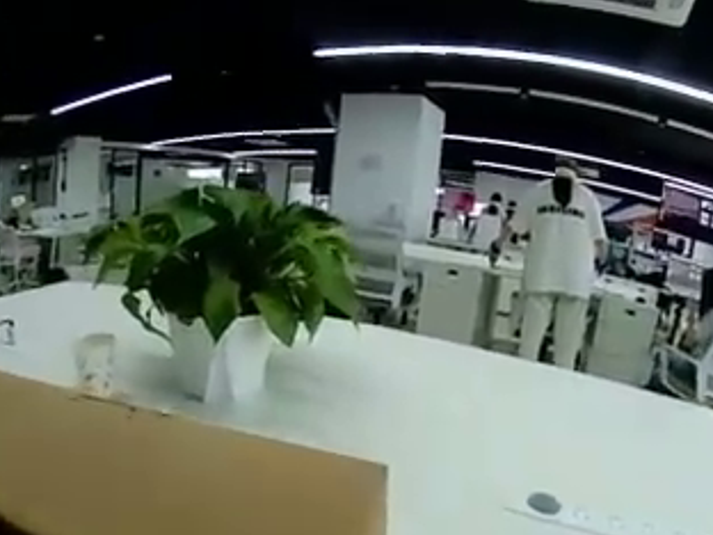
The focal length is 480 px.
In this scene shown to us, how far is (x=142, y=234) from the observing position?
593 mm

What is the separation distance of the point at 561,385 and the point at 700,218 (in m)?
2.829

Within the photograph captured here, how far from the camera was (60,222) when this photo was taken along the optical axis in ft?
15.625

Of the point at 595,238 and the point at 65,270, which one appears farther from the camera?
the point at 65,270

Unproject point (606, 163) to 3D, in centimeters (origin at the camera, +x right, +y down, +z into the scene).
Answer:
(307.4, -149.2, 545.8)

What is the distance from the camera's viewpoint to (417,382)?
80.0cm

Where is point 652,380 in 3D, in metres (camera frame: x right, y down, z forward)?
(1.855, 0.596, 2.558)

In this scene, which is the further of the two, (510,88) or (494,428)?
(510,88)

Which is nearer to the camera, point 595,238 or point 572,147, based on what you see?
point 595,238

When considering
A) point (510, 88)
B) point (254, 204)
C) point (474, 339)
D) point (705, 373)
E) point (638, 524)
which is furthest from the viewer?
point (510, 88)

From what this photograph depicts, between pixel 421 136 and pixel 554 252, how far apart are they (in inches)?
123.62

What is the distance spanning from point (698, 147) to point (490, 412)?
19.576 feet

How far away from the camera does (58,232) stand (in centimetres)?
451.6

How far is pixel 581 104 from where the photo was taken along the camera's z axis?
15.690 feet

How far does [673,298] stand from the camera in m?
2.858

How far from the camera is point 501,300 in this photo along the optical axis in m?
3.409

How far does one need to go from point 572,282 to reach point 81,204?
6.012 meters

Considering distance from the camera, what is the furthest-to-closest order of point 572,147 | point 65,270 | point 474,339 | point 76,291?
1. point 572,147
2. point 65,270
3. point 474,339
4. point 76,291

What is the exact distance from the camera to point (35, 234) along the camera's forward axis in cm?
438.1

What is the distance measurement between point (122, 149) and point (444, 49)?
4269mm

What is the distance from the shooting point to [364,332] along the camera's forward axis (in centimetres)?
109.2

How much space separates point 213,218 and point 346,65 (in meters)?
4.939

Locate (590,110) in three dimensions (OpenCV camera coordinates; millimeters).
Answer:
(2657, -2006, 5031)
